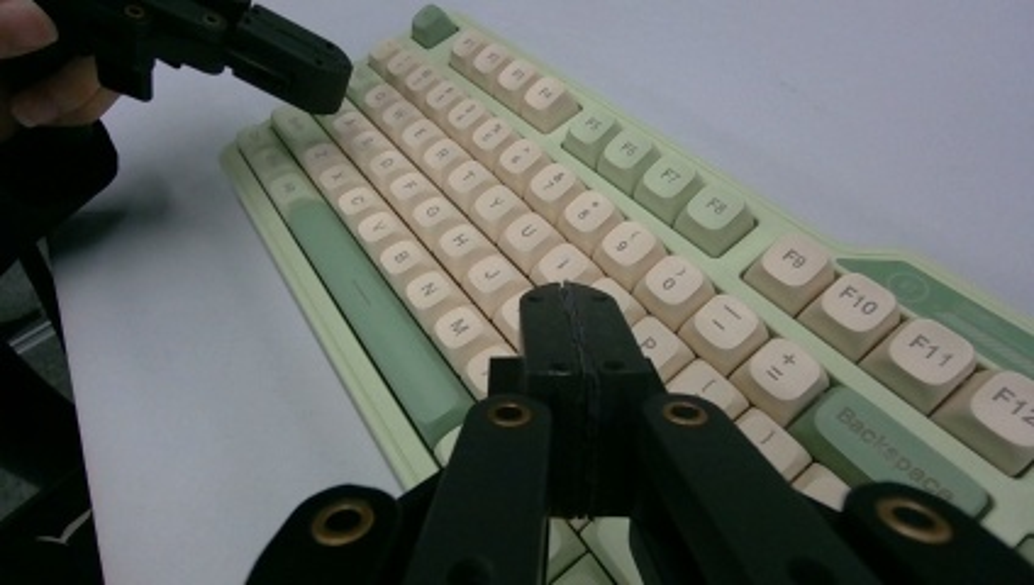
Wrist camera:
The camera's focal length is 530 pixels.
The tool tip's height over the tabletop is 0.068 m.
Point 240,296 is 0.000 m above the tabletop.
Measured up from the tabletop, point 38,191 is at 0.036 m.
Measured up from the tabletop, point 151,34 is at 0.091 m.
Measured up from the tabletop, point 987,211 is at 0.000 m.
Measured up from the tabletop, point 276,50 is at 0.076 m.
